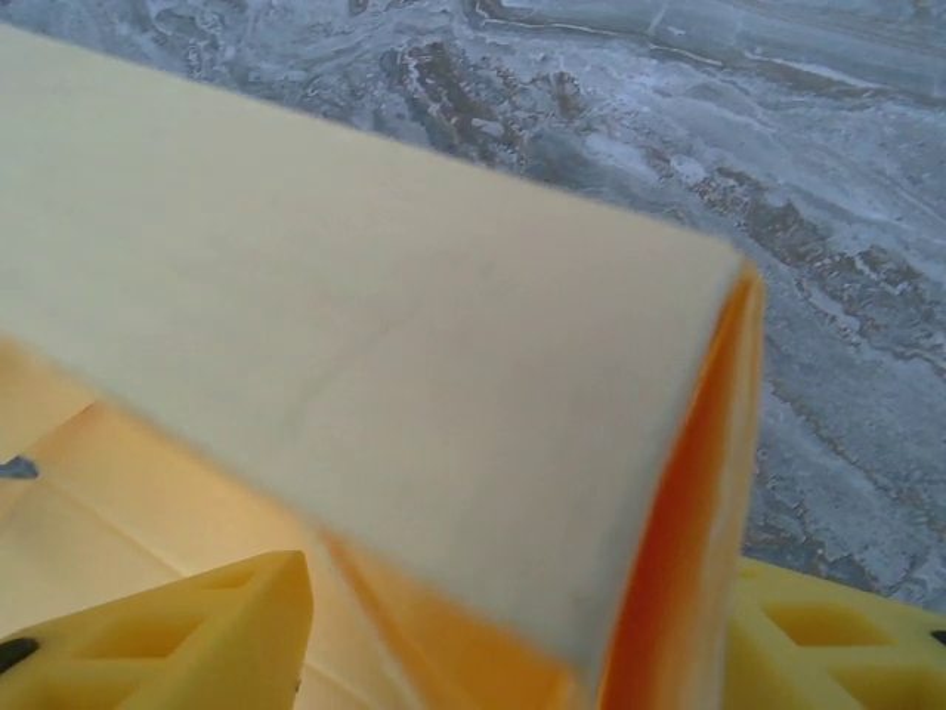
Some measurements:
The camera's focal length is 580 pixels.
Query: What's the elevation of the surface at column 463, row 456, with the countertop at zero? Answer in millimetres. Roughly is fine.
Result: It's 112 millimetres up.
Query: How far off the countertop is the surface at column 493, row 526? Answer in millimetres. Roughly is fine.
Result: Its height is 116 millimetres.
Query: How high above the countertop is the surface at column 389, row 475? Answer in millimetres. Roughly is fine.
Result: It's 112 millimetres up.
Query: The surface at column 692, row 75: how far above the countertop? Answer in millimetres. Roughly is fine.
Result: Its height is 0 millimetres.
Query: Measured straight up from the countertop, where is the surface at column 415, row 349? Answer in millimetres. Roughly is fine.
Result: It's 105 millimetres up.
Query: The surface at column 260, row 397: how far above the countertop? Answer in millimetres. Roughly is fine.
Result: Its height is 104 millimetres.
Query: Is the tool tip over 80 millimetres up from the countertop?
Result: Yes.
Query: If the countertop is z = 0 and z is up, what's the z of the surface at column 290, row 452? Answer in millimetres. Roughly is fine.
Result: Its height is 109 millimetres.
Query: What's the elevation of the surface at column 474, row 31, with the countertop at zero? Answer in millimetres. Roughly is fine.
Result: It's 0 millimetres up.
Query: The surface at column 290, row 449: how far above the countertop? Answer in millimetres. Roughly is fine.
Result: It's 108 millimetres up.
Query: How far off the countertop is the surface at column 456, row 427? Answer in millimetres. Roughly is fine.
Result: It's 110 millimetres up.
